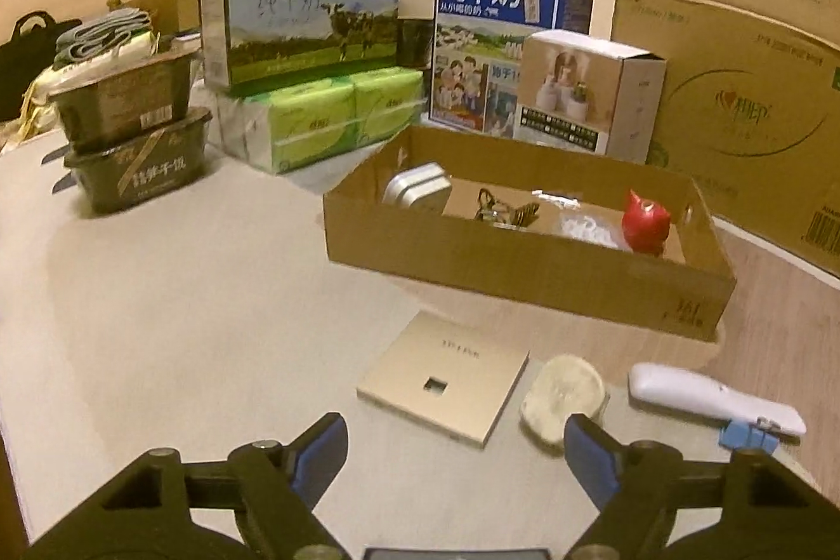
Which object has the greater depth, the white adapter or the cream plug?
the white adapter

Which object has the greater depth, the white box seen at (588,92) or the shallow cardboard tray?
the white box

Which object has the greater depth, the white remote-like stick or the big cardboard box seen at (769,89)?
the big cardboard box

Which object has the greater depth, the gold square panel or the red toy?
the red toy

